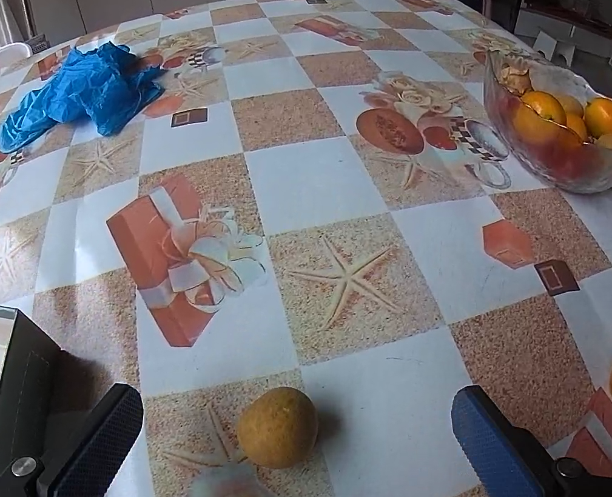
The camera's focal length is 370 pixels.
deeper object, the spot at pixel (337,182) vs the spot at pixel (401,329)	spot at pixel (337,182)
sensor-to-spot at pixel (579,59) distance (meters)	1.78
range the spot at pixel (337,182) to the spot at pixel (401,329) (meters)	0.09
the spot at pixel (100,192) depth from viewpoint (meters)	0.20
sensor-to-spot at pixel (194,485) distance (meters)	0.11
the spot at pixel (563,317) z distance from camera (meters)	0.15
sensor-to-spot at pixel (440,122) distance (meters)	0.24
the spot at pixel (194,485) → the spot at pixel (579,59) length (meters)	2.88
